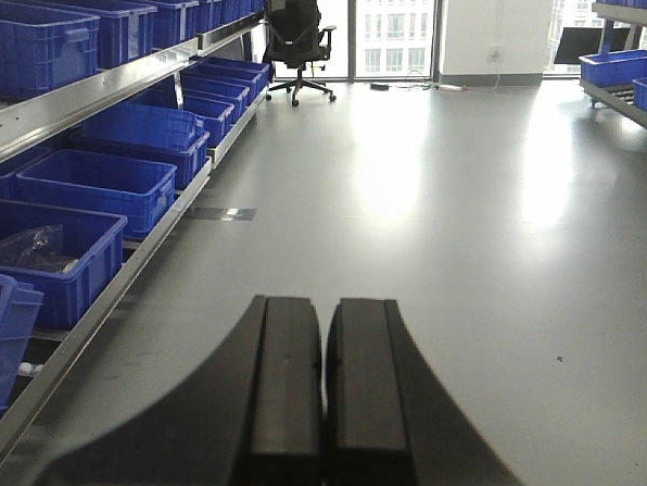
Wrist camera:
Less than 1.3 meters between the lens and the surface at <634, 258>?
no

Is it the surface at <286, 395> or the surface at <186, 276> that's closer to the camera?
Looking at the surface at <286, 395> and the surface at <186, 276>, the camera sits closer to the surface at <286, 395>.

What distance separates the surface at <2, 322> from the surface at <286, 395>? Measure in metres. Round it.
From the surface at <2, 322> to the surface at <286, 395> it is 1.0 meters.

